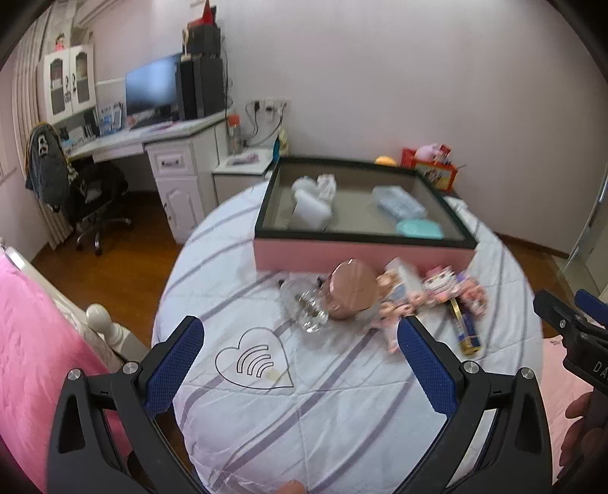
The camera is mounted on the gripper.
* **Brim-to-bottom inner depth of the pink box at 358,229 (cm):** 5.1 cm
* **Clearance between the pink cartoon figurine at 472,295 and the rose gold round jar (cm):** 11.7 cm
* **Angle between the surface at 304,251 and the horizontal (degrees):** 89°
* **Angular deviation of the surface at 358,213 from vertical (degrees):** 89°
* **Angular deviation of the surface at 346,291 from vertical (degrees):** 66°
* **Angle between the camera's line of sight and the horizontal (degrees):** 40°
